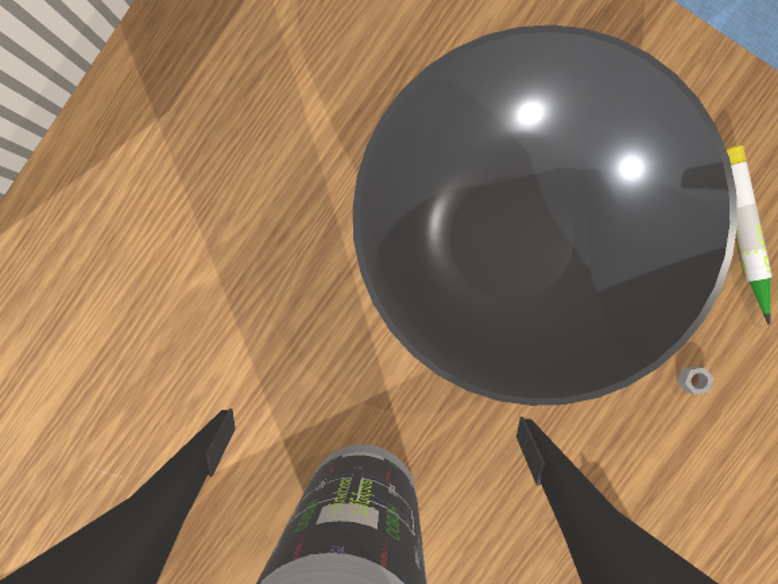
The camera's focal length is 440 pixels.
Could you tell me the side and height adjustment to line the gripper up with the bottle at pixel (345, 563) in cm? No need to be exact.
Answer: 1 to the left / 4 down
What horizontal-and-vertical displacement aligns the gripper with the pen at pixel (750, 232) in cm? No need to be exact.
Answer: 19 to the right / 2 up
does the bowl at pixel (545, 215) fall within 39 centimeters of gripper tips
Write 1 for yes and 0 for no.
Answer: 1
